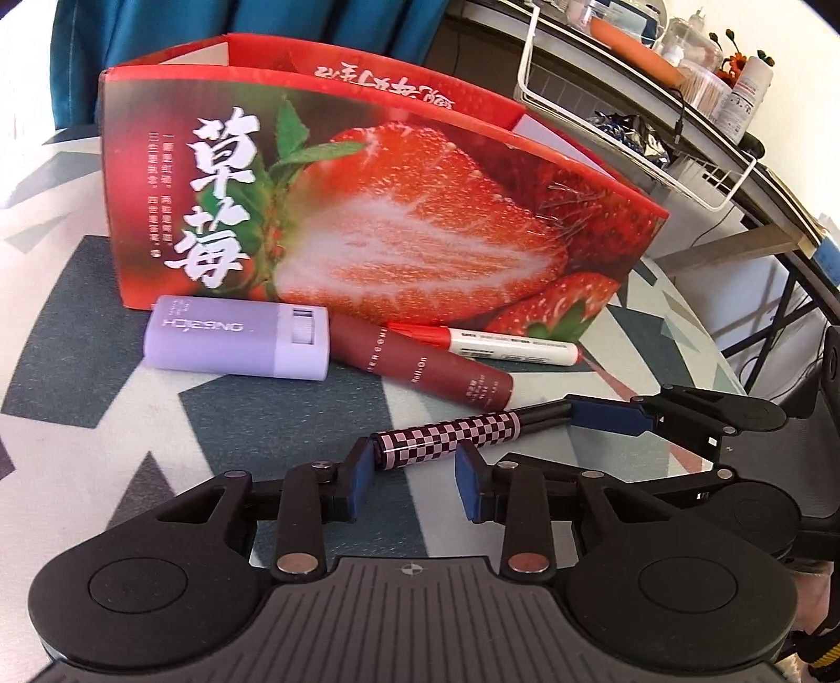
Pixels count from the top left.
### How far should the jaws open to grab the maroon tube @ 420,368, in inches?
1.0 in

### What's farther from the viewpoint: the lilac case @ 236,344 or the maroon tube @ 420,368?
the maroon tube

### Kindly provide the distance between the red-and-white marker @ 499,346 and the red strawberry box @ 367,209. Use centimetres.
11.8 cm

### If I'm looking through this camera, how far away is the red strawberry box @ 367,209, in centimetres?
16.7 cm

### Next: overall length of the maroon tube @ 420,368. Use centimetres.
10.0 cm

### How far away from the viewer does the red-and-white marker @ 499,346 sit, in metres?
0.237 m

